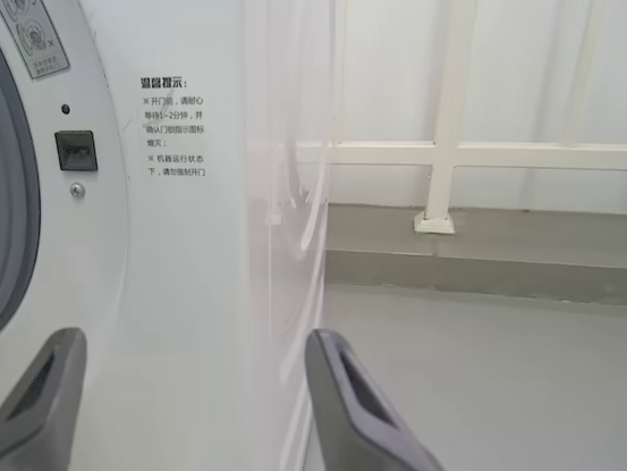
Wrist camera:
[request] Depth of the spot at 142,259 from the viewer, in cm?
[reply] 28.2
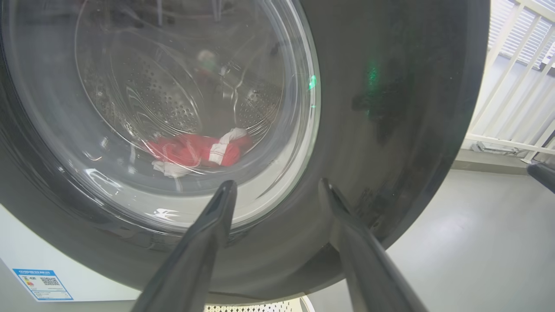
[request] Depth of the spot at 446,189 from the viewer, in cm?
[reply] 108.2
